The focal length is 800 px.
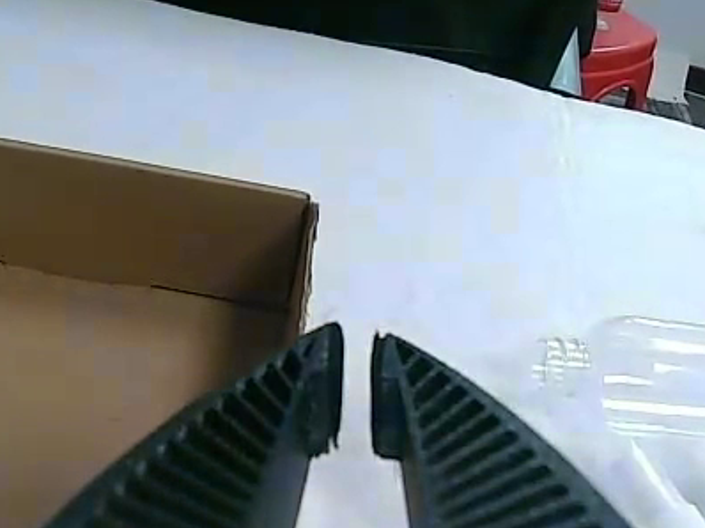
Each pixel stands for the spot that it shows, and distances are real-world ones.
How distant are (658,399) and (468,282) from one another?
83 mm

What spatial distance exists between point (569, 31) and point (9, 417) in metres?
0.514

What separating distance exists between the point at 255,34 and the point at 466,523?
1.290 feet

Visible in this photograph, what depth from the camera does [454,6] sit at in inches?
23.94

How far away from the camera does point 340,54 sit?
17.47 inches

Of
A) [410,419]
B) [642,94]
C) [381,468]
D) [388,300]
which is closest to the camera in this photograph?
[410,419]

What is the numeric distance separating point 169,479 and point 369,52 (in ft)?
1.253

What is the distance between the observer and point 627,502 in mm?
237

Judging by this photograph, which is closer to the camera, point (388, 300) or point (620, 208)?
point (388, 300)

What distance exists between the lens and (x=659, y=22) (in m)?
2.073

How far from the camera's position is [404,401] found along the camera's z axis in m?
0.117

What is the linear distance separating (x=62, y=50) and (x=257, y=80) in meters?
0.095

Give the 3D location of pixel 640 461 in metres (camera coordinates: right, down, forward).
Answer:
(0.089, 0.061, 0.245)

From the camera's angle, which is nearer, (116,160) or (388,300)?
(116,160)

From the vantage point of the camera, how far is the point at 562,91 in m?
0.716

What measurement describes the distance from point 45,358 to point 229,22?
0.256 metres

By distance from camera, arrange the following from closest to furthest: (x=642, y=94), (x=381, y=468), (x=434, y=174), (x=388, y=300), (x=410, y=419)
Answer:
(x=410, y=419), (x=381, y=468), (x=388, y=300), (x=434, y=174), (x=642, y=94)

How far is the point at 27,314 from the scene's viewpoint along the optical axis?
0.269m

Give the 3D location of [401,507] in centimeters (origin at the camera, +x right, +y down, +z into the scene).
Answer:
(1.5, 7.2, 24.0)

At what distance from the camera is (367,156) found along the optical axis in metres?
0.374

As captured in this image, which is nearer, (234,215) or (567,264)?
(234,215)

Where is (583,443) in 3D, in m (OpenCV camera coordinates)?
(0.078, 0.060, 0.267)

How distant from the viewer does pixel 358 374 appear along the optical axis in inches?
10.82
